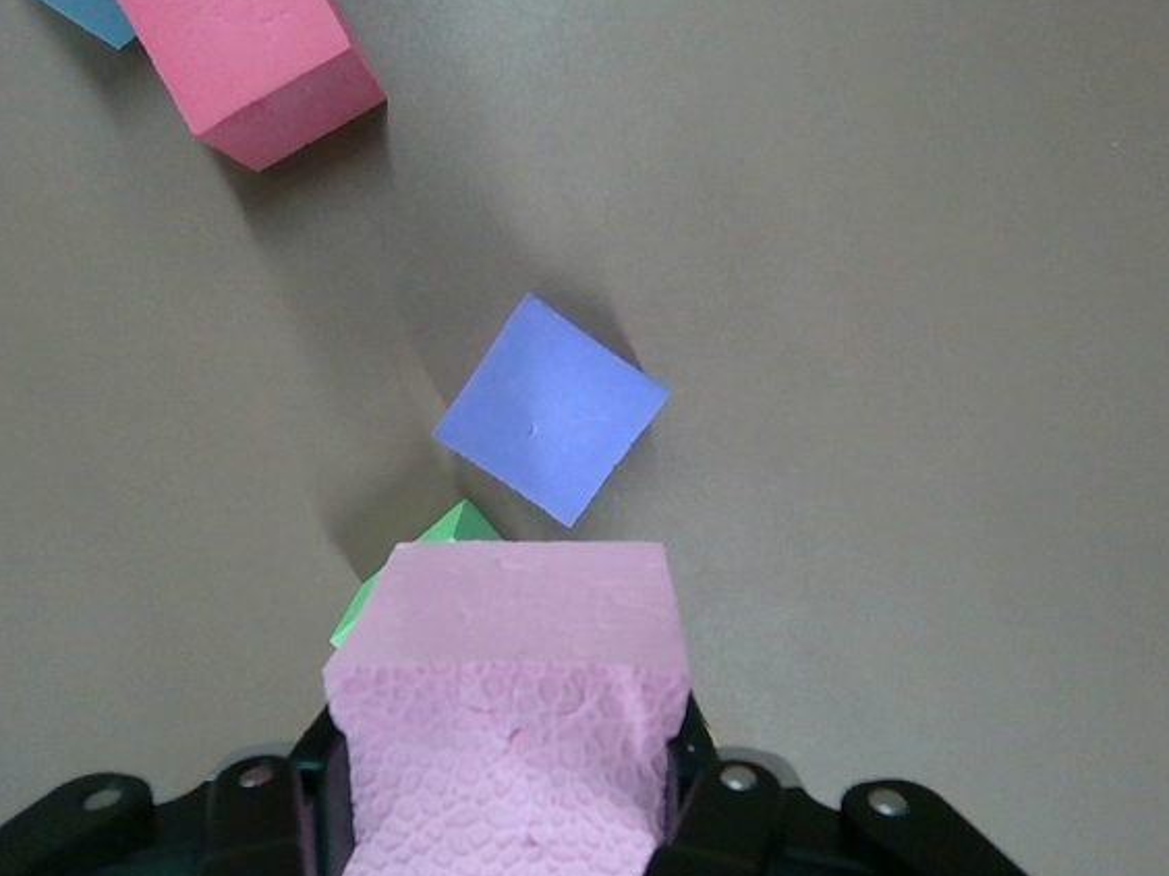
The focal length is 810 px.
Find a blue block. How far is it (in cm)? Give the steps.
Location: (550, 413)
Edge pixels: (503, 484), (598, 343)
Size in the image = sqrt((598 - 503)**2 + (484 - 343)**2) = 170 px
True size ~ 5.9 cm
Depth = focal length * true size / size in the image = 810 * 5.9 / 170 = 28.1 cm
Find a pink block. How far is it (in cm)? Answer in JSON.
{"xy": [233, 9], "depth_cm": 25.4}
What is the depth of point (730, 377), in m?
0.341
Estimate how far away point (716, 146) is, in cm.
32.6
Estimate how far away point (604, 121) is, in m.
0.322
